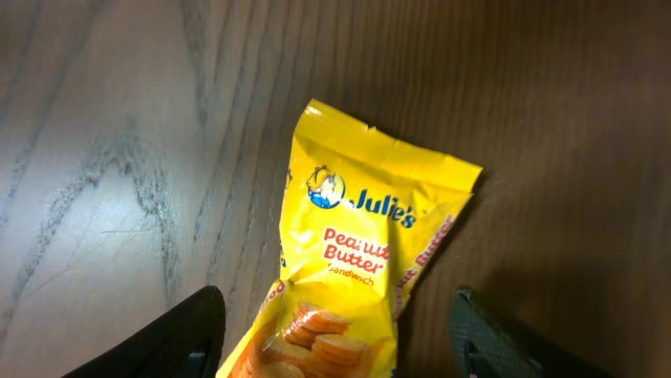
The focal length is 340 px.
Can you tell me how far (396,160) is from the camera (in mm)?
114

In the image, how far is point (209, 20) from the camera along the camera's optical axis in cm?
14.1

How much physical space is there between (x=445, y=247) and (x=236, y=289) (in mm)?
84

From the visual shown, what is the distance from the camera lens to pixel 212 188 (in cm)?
13.7

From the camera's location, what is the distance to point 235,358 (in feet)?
0.361

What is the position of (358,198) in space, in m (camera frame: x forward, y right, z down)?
(0.108, 0.008, 0.004)

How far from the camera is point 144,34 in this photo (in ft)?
0.465

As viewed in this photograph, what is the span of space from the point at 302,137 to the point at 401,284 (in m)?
0.060

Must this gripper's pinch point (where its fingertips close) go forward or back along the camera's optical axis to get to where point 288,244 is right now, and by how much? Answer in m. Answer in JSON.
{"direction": "forward", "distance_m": 0.019}

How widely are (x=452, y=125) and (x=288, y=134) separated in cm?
6.6

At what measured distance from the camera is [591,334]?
13.0cm

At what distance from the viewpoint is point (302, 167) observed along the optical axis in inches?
4.51

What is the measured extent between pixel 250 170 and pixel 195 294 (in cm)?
6.4

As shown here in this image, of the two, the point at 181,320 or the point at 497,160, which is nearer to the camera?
the point at 181,320

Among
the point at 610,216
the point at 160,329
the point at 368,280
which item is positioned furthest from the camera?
the point at 610,216

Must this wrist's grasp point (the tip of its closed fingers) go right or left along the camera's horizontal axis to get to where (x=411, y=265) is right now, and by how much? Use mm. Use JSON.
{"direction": "right", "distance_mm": 27}

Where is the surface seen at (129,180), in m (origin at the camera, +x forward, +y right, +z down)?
(0.138, -0.083, -0.003)

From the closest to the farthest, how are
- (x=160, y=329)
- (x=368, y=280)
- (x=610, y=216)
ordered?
(x=160, y=329), (x=368, y=280), (x=610, y=216)

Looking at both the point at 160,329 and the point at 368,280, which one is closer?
the point at 160,329

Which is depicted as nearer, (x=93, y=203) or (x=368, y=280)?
(x=368, y=280)

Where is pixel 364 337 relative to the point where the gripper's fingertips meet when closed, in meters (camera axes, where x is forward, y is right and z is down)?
(0.012, 0.010, 0.013)

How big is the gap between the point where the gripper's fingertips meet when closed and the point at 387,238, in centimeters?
2.8

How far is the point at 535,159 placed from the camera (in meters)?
0.134

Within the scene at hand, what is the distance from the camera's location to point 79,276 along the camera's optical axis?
137 millimetres

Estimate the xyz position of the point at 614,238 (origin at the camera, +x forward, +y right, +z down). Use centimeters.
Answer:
(13.1, 11.0, 2.0)

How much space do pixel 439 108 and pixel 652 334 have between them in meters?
0.118

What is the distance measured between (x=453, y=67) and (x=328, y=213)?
0.080 m
